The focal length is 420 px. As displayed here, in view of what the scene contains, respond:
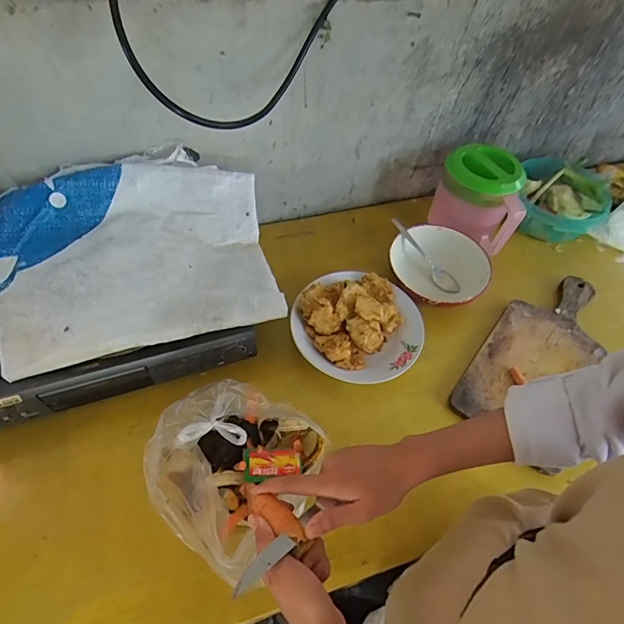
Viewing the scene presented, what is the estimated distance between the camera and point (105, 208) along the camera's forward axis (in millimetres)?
585

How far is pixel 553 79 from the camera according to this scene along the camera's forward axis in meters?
0.774

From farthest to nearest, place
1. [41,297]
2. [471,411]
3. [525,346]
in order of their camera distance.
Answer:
[525,346], [471,411], [41,297]

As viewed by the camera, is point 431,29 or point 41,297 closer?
point 41,297

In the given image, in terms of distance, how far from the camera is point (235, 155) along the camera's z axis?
0.680m

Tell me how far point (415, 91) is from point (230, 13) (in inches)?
12.65

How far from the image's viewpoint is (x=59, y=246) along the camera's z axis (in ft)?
1.827

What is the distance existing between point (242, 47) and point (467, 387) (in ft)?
1.870

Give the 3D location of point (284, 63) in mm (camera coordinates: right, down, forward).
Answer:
(-38, -344, 579)

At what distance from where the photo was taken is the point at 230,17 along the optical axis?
51.7 cm

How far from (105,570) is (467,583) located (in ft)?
1.318

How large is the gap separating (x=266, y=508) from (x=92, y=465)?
0.979ft

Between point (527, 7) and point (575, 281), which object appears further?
point (575, 281)

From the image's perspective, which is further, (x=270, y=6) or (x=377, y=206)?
(x=377, y=206)

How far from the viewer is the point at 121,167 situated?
59.0 centimetres

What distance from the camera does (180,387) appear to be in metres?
0.603

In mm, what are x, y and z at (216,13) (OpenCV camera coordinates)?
(-117, -364, 509)

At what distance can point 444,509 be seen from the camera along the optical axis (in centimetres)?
54.3

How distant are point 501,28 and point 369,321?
19.52 inches

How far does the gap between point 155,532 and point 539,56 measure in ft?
3.052

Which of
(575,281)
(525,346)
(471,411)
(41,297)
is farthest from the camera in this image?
(575,281)

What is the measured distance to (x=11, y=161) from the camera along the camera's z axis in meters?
0.574

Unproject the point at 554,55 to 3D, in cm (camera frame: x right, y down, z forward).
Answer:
(41.9, -44.3, 73.0)
